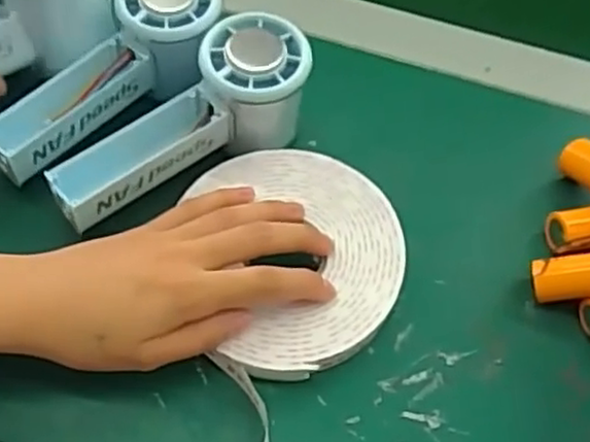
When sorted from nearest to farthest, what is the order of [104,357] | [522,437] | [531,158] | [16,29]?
[104,357] → [522,437] → [16,29] → [531,158]

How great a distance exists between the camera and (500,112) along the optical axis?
0.451 m

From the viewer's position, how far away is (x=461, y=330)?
374 mm

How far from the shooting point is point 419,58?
468 millimetres

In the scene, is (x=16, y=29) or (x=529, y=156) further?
(x=529, y=156)

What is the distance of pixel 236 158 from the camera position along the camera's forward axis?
0.390m

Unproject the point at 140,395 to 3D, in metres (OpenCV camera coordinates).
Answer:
(-0.076, 0.086, 0.343)

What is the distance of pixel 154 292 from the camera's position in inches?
12.25

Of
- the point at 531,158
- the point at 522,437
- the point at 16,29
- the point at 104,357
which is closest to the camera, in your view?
the point at 104,357

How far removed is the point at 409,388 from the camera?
355mm

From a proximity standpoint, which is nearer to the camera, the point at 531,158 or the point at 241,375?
the point at 241,375

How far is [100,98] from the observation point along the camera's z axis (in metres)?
0.386

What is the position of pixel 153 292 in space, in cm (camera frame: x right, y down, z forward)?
(-6.3, 3.1, 31.1)

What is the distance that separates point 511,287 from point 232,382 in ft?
0.511

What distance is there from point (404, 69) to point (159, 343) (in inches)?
9.66

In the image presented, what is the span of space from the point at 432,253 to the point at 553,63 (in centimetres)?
15.7

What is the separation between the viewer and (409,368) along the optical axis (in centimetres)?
36.1

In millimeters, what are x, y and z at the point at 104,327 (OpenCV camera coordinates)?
(-83, 46, 303)

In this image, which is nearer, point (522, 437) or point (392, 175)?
point (522, 437)

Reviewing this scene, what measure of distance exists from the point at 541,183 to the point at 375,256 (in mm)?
120

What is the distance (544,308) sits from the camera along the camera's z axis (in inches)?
15.02

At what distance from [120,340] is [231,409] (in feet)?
0.257

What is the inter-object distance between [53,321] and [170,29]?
6.76 inches
